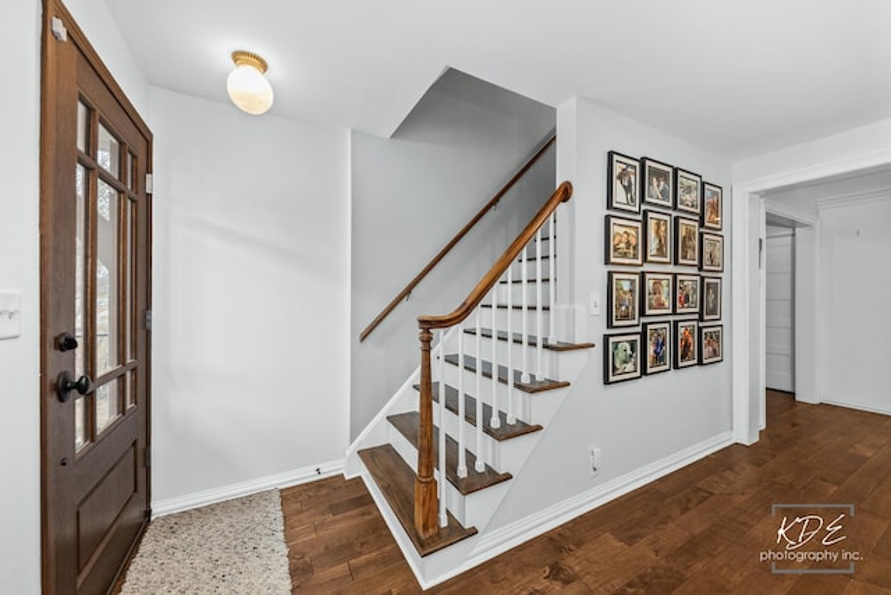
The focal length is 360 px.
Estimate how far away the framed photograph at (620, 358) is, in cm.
211.5
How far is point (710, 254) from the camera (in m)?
2.670
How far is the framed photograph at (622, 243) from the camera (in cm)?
211.7
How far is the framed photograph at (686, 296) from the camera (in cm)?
249.0
